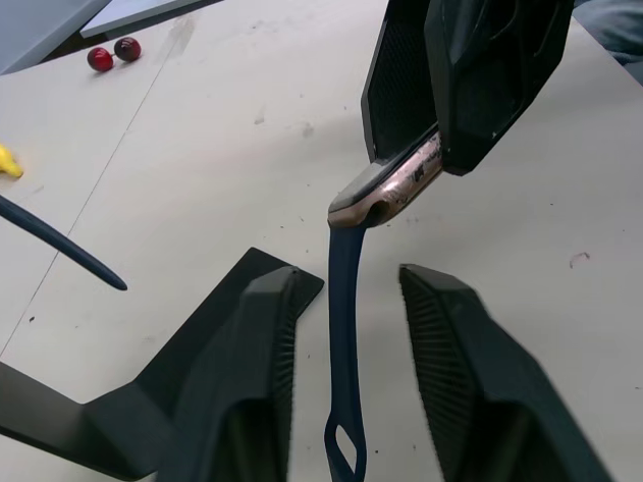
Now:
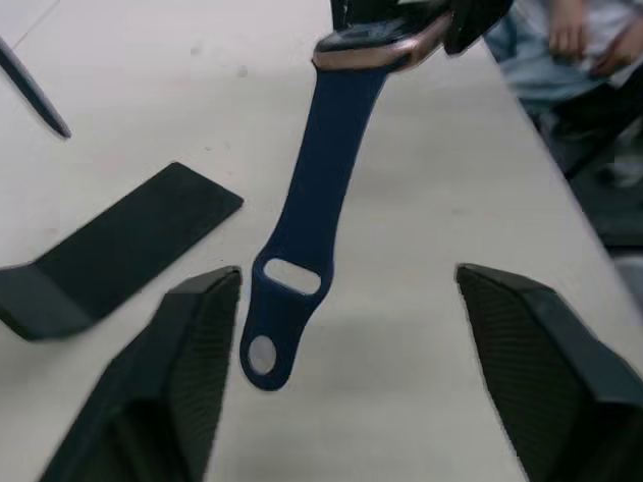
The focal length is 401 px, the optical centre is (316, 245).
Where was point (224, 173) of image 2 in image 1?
[300, 251]
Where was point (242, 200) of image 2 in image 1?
[322, 281]
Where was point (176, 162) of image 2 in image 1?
[253, 247]
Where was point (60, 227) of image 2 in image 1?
[155, 335]
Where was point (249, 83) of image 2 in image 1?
[314, 142]
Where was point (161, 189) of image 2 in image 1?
[240, 281]
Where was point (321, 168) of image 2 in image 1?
moved
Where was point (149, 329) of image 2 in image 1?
on the gripper
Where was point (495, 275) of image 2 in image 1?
on the gripper
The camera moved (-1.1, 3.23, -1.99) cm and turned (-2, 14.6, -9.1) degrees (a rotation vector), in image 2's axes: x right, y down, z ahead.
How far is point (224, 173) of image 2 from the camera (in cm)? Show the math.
Same point in image 1: (300, 251)
Lens distortion: small
Without the rotation = (300, 251) rotated by (2, -14.6, 9.1) degrees = (195, 226)
Parallax in y = 226 - 173 = 53 px
Pixels from centre = 226 - 245 = -19 px
Depth = (focal length * move down - pixels from centre * move ahead) / parallax = (401 * 3.23 - (-19) * (-1.99)) / 53 = (1295.23 - 37.81) / 53 = 1257.42 / 53 = 23.7 cm
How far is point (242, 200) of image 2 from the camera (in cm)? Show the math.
Same point in image 1: (322, 281)
Lens distortion: small
Without the rotation = (322, 281) rotated by (2, -14.6, 9.1) degrees = (214, 260)
Parallax in y = 260 - 200 = 60 px
Pixels from centre = 260 - 245 = 15 px
Depth = (focal length * move down - pixels from centre * move ahead) / parallax = (401 * 3.23 - 15 * (-1.99)) / 60 = (1295.23 - (-29.85)) / 60 = 1325.08 / 60 = 22.1 cm
